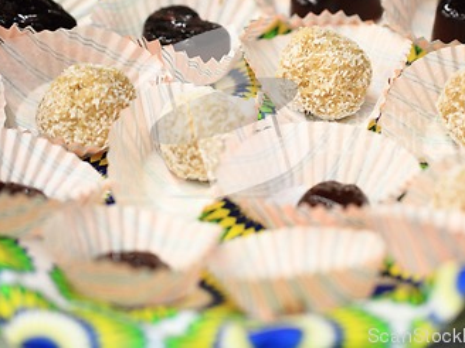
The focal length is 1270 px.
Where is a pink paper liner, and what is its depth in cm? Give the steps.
Location: (129, 238)
Edges: (44, 244), (206, 261)
Span in pixels = sqrt((206 - 44)^2 + (261 - 244)^2) = 163 px
Actual span ≈ 4.3 cm
Depth = focal length * actual span / span in pixels = 1270 * 4.3 / 163 = 33.5 cm
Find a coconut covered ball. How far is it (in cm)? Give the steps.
Location: (84, 103)
Edges: (38, 132), (126, 77)
Span in pixels = sqrt((126 - 38)^2 + (132 - 77)^2) = 104 px
Actual span ≈ 3.1 cm
Depth = focal length * actual span / span in pixels = 1270 * 3.1 / 104 = 37.9 cm
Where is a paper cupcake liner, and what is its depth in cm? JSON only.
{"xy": [428, 85], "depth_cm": 40.3}
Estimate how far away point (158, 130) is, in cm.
38.5
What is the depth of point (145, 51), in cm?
41.2
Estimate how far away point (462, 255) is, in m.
0.312
